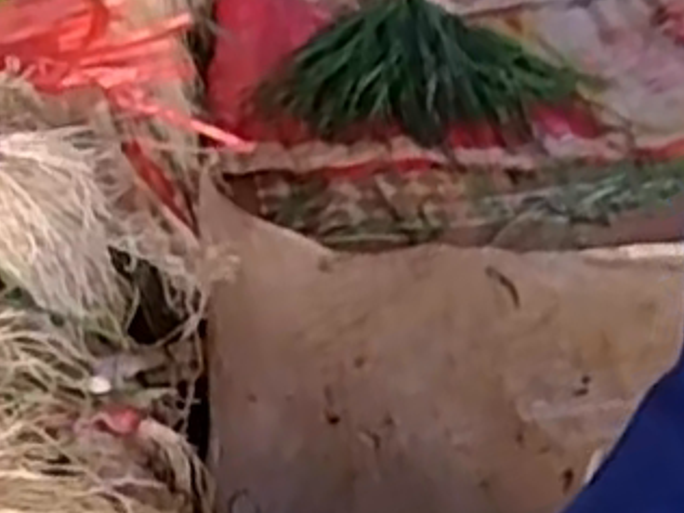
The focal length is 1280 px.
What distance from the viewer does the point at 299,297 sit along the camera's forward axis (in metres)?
1.25

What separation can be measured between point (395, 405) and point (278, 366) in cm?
10.8

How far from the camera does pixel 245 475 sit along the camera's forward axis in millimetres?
995

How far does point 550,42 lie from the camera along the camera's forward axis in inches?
72.84

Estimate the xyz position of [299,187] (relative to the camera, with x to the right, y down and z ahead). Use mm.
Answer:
(-49, -79, 1475)

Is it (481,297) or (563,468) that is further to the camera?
(481,297)

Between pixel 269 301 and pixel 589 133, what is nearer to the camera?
pixel 269 301

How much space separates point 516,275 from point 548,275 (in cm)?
3.1

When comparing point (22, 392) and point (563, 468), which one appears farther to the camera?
point (563, 468)

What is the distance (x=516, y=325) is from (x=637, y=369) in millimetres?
121

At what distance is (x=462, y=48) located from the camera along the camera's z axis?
5.769 feet

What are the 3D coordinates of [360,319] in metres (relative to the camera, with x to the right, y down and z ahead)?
(0.017, 0.060, 1.222)

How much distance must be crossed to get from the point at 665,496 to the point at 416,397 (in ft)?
2.52

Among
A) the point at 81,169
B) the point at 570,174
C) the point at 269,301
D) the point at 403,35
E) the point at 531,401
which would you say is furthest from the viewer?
the point at 403,35

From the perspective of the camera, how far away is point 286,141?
4.986ft

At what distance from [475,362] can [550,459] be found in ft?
0.49

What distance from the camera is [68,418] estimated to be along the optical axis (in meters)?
0.67

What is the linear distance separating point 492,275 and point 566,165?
300 mm

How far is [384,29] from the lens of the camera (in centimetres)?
176.4

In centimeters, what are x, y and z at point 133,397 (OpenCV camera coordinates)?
(-11.4, 7.7, 69.2)

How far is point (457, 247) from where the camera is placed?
1348 mm

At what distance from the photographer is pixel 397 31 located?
5.834 ft

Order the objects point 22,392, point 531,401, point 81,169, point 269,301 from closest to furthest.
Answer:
point 22,392
point 81,169
point 531,401
point 269,301
